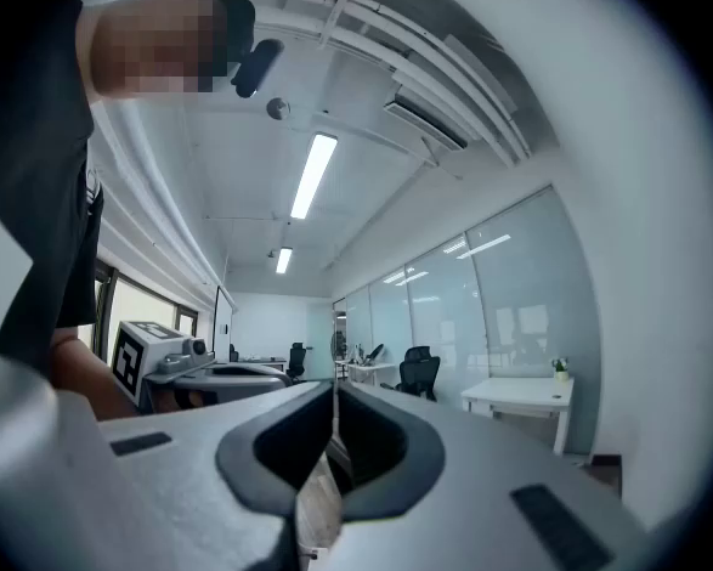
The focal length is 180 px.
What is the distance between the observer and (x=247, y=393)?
0.119 metres

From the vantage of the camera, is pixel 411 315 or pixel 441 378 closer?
pixel 441 378

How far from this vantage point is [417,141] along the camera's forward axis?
68.81 inches

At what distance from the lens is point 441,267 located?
214.8 centimetres

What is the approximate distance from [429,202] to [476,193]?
0.690m

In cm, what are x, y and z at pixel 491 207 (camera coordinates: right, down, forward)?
(136.5, -79.7, 156.3)

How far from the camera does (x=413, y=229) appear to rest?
2.547 metres

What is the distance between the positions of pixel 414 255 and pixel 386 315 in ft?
3.564

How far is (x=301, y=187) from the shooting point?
1.667 meters

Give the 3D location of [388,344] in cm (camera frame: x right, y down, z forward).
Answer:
(52.9, 97.2, 292.5)

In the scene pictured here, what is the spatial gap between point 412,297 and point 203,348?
2579 millimetres

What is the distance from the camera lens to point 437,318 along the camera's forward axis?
2141 millimetres

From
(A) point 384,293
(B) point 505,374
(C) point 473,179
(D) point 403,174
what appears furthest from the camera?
(A) point 384,293

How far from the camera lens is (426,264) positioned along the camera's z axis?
235.5 centimetres

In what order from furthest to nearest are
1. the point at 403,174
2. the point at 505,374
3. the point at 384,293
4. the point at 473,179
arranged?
the point at 384,293 > the point at 403,174 > the point at 473,179 > the point at 505,374

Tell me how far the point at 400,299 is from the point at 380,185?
5.557ft

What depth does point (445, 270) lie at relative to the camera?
2095 millimetres

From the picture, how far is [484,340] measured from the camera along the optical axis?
63.12 inches

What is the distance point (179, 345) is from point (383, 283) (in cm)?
309.2

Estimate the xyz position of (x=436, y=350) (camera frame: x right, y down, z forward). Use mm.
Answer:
(1003, 798, 2108)

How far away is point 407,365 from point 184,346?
1.923 m

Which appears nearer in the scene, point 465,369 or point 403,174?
point 465,369

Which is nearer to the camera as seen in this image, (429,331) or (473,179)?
(473,179)
